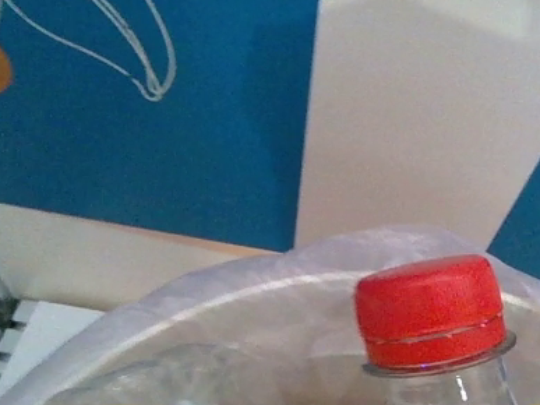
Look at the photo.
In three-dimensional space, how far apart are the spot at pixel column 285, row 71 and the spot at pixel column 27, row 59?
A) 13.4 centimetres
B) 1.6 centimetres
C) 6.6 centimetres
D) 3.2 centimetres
A) 13.4 centimetres
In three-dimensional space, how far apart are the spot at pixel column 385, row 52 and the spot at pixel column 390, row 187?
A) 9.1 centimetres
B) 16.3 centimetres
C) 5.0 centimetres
A) 9.1 centimetres
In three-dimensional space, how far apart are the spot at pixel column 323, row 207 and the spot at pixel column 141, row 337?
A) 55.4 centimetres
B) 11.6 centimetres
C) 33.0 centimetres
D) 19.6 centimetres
D) 19.6 centimetres
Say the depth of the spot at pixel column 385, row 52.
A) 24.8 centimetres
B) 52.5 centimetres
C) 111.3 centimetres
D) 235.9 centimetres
A) 24.8 centimetres
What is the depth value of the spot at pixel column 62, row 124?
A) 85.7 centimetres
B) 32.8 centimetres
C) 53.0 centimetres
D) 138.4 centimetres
B) 32.8 centimetres
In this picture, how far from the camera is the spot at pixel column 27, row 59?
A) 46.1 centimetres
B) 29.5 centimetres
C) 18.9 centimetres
B) 29.5 centimetres
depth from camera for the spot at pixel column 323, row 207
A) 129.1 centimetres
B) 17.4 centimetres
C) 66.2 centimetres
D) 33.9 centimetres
D) 33.9 centimetres
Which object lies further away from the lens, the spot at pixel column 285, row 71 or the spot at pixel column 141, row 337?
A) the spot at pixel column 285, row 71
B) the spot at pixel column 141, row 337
A) the spot at pixel column 285, row 71
